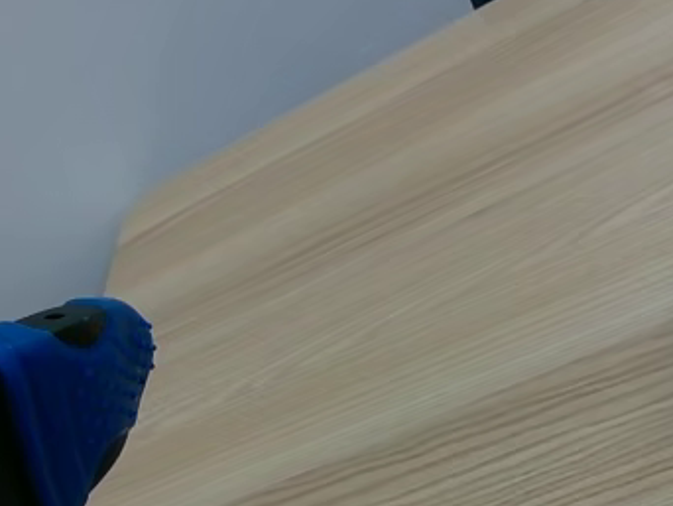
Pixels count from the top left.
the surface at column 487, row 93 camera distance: 56 cm
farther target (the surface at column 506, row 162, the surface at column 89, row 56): The surface at column 89, row 56
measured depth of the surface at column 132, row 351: 11 cm
